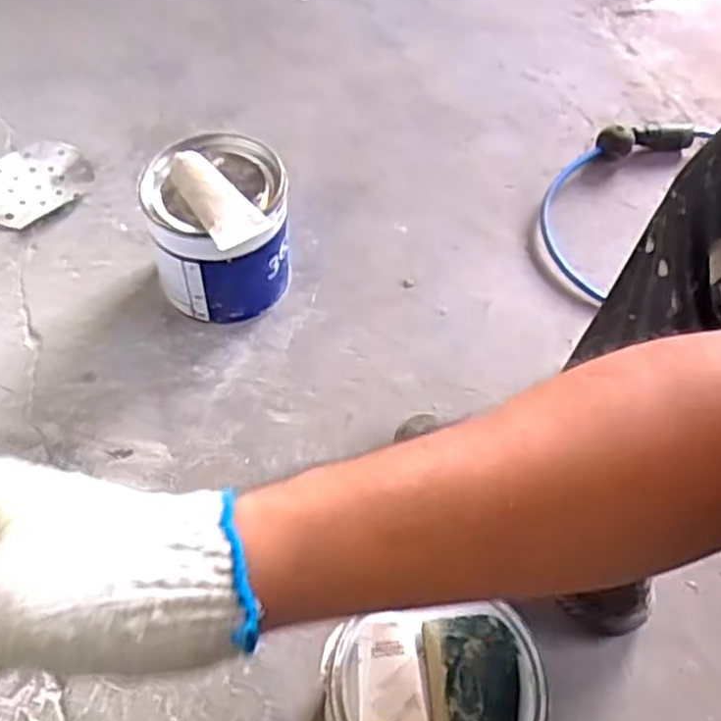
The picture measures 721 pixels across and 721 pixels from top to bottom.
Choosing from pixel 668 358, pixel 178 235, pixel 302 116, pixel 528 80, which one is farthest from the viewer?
pixel 528 80

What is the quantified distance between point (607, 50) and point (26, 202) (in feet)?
3.158

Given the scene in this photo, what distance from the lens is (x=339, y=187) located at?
1.010 m

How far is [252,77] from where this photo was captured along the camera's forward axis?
109.9 centimetres

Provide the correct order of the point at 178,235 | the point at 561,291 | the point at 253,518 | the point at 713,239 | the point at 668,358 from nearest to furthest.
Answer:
the point at 253,518 → the point at 668,358 → the point at 713,239 → the point at 178,235 → the point at 561,291

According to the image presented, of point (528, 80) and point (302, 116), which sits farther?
point (528, 80)

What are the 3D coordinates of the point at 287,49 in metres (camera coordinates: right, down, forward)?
(-0.116, -0.497, 1.214)

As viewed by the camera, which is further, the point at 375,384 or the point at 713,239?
the point at 375,384

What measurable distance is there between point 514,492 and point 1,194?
3.039ft

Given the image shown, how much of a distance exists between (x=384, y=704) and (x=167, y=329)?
50.0cm

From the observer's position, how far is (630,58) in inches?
50.22

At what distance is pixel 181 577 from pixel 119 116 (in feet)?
3.351

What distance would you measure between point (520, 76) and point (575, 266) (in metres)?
0.436

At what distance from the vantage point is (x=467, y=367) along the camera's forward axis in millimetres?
863

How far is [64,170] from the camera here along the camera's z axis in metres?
1.020

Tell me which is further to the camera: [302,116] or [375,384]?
[302,116]

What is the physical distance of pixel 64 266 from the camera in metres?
0.932

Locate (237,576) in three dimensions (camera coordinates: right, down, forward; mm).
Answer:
(-38, 67, 244)

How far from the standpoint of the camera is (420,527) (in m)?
0.265

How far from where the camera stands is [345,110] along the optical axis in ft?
3.610

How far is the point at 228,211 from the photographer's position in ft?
2.472

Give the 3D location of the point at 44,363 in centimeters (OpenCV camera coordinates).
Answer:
(-34.8, 0.3, 85.3)

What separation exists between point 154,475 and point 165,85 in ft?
2.218
